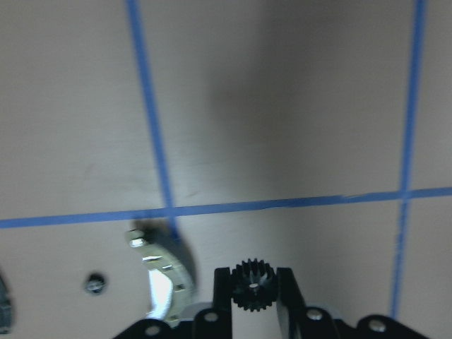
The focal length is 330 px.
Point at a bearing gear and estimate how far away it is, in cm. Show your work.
Position in the image: (253, 278)
Edges: (232, 285), (276, 285)
Size in pixels = 276 - 232 = 44 px
Real size ≈ 1.9 cm
Depth = focal length * real size / size in pixels = 330 * 1.9 / 44 = 14.2 cm
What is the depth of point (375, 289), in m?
0.377
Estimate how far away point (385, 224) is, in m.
0.348
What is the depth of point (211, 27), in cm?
27.5
